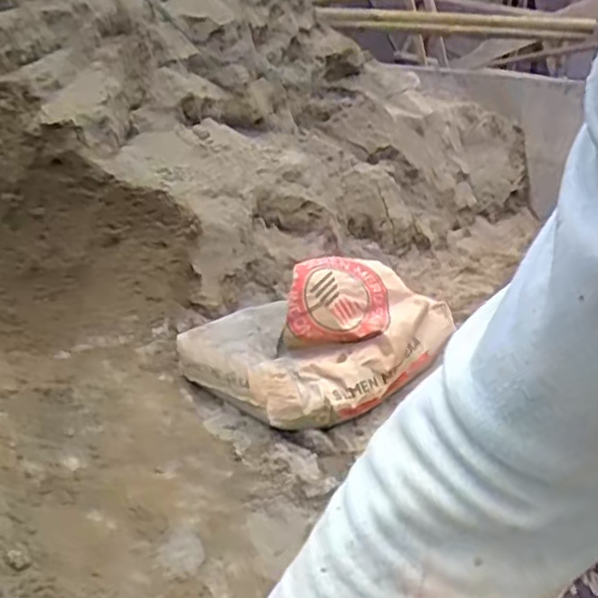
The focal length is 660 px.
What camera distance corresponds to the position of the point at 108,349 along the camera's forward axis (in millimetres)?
1490

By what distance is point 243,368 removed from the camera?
124.9cm

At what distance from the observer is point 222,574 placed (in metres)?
1.00

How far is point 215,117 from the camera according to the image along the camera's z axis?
187.4 cm

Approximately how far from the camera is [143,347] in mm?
1517

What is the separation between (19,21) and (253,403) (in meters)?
0.96

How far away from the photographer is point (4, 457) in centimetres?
116.8

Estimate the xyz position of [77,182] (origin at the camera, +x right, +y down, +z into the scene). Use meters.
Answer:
(-0.508, -0.268, 1.513)

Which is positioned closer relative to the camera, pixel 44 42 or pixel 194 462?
pixel 194 462

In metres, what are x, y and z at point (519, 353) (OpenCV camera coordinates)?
(0.077, 0.019, 0.234)

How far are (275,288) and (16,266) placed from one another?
0.64 m

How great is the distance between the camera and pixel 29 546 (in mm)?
990

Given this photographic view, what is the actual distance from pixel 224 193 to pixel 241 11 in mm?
734

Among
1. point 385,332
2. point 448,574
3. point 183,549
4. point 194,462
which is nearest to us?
point 448,574

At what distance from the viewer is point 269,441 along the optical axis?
122.7cm

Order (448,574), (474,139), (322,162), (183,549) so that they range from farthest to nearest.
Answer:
(474,139) > (322,162) > (183,549) > (448,574)

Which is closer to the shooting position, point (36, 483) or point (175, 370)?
point (36, 483)

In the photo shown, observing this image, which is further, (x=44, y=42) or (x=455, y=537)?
(x=44, y=42)

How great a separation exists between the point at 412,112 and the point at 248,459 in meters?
1.60

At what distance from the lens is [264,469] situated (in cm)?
119.5

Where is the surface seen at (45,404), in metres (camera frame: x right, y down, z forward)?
(-0.497, 0.206, 1.309)

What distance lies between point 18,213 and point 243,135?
0.64m

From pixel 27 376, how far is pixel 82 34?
771 millimetres
